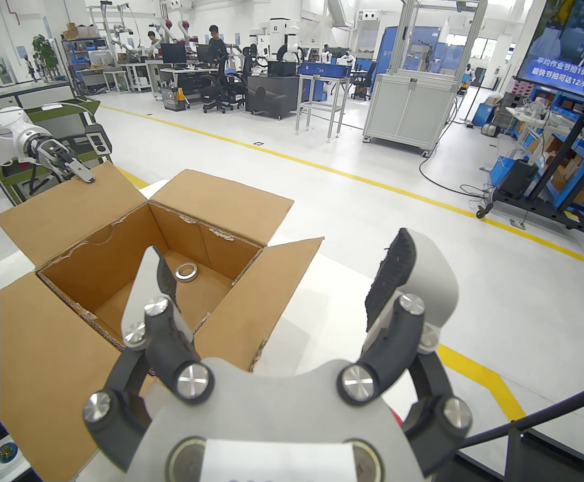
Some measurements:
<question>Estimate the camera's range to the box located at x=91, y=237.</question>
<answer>16 in</answer>
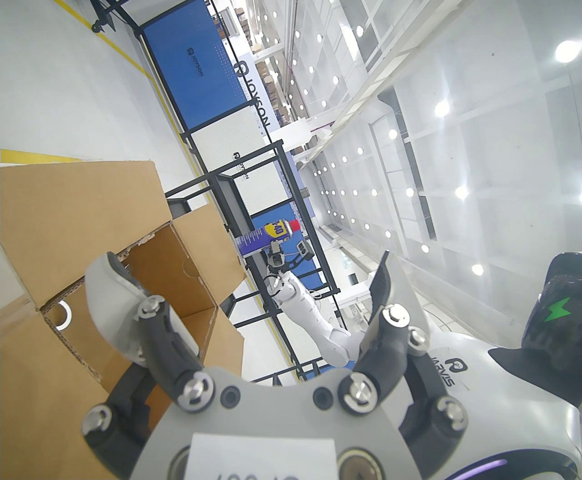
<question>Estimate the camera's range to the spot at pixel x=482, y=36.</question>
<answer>85 in</answer>
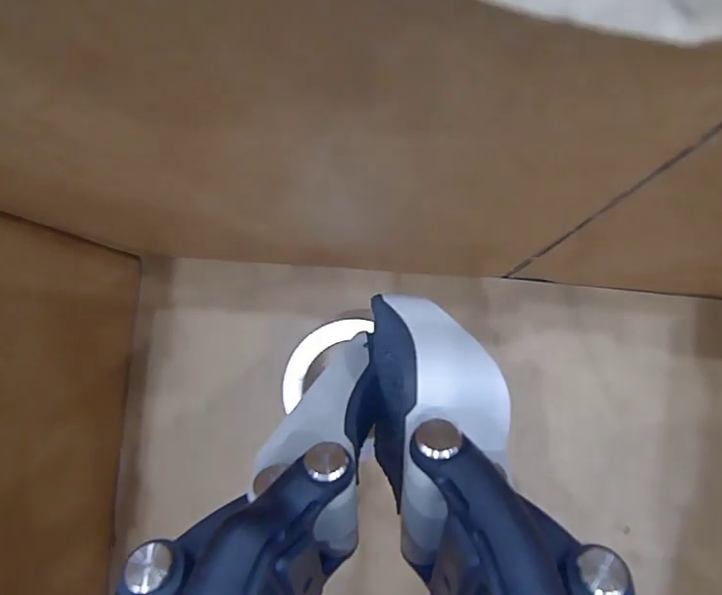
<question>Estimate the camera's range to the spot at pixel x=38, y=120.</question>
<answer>3 in</answer>
